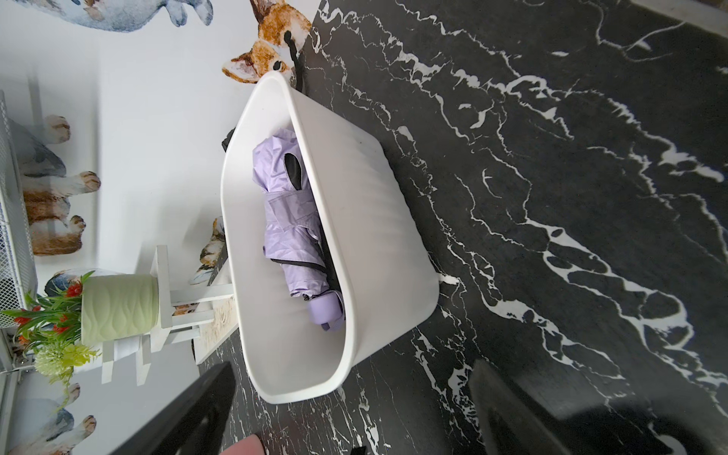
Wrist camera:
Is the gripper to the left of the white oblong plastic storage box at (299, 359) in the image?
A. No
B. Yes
A

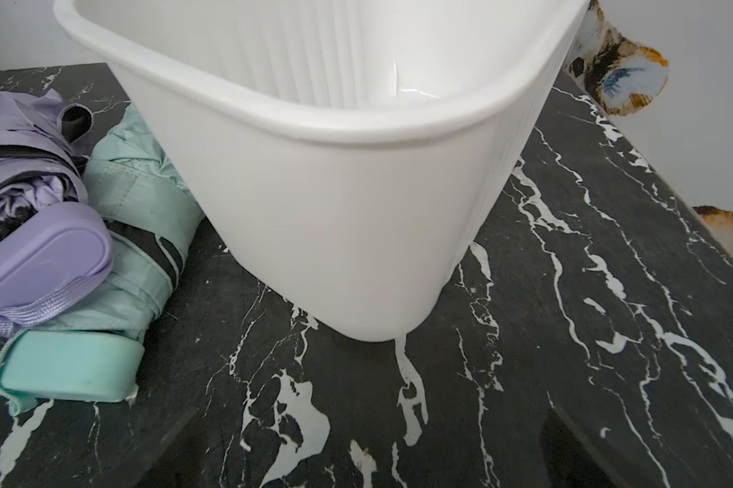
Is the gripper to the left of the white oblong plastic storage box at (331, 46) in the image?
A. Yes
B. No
B

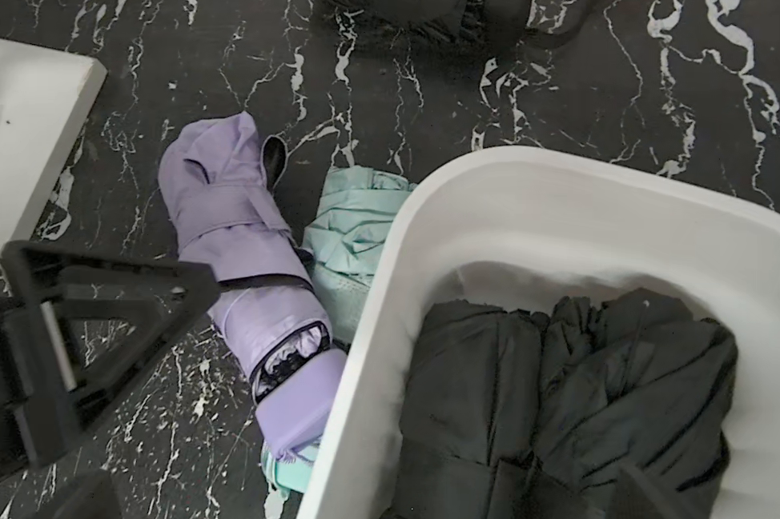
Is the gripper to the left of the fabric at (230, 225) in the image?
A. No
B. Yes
A

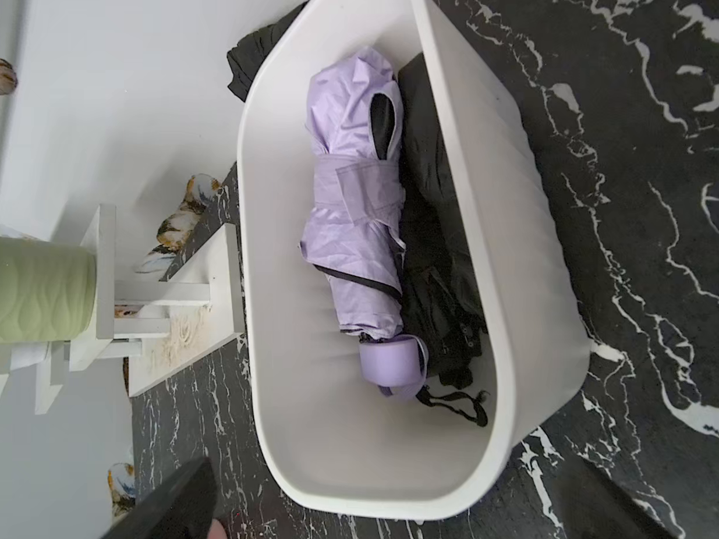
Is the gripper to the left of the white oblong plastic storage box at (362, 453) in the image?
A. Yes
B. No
B

